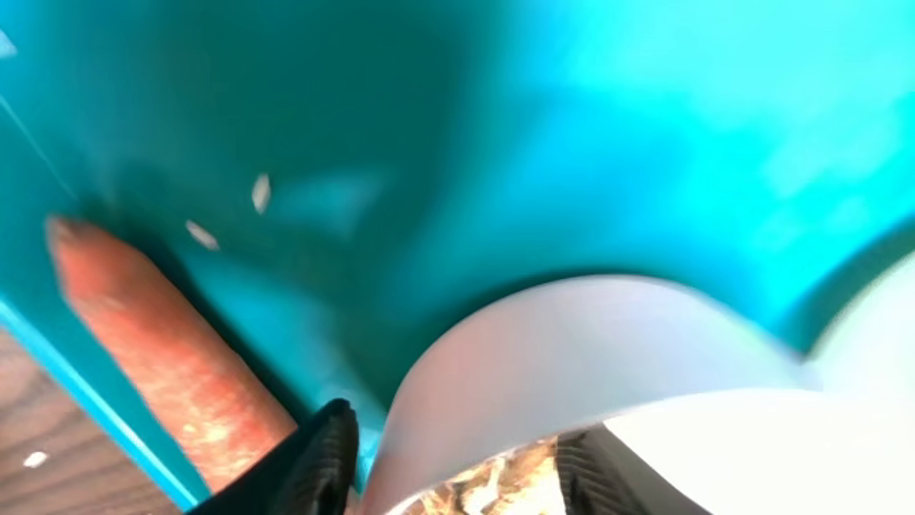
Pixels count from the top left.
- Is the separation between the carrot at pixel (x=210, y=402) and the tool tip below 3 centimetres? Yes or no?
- No
